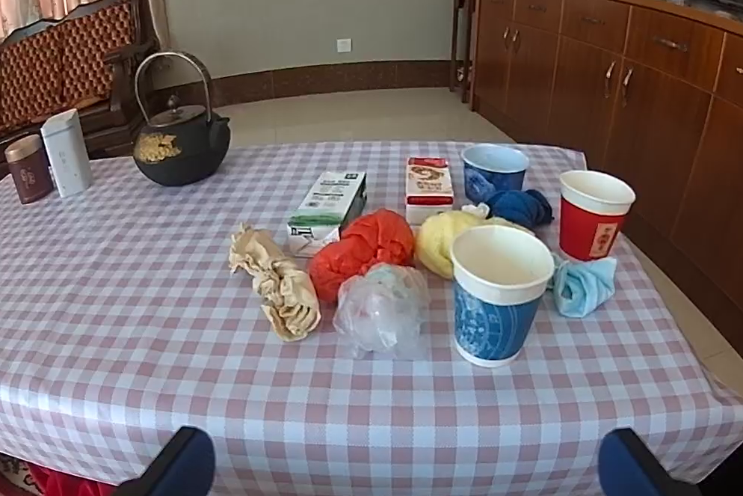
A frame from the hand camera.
Question: Starting at the camera, which would the arm touch after the longer straight move, the black teapot or the blue cup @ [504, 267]? Answer in JSON.
Answer: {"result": "the black teapot"}

Question: Where should a text box go to avoid covering the black teapot, left or right? Answer in JSON.
Answer: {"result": "right"}

Question: With y measured downward from the top of the image, whose center has the higher y number, the blue cup or the black teapot? Answer in JSON.
Answer: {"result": "the blue cup"}

Question: In a re-render with exponential distance fog, which would show weaker contrast, the blue cup or the black teapot? Answer in JSON.
Answer: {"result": "the black teapot"}

Question: Suppose the blue cup and the black teapot switched positions. On which side of the blue cup would the black teapot then be, right or left? Answer in JSON.
Answer: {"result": "right"}

Question: After mirroring the image top-to-bottom, is the blue cup on the right or left side? Answer in JSON.
Answer: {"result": "right"}

